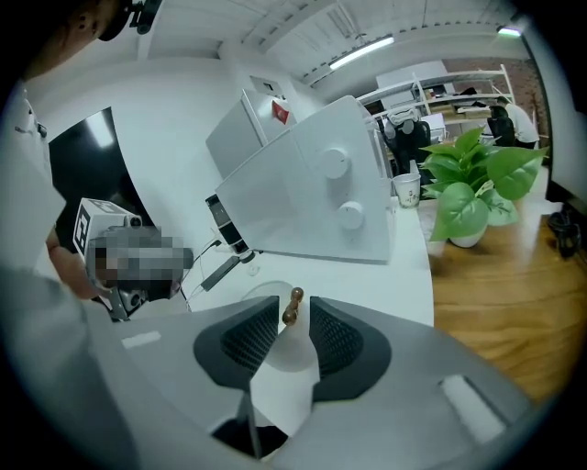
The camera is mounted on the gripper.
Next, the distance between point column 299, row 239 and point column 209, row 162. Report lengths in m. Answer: about 1.105 meters
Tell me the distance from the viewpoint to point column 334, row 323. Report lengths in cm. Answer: about 7.4 centimeters
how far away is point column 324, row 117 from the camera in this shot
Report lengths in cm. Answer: about 14.2 centimeters
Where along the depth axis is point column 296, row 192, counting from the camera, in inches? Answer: about 9.3 inches
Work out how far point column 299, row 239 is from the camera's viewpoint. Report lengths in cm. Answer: about 30.3 centimeters
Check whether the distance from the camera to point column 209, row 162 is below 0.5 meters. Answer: no
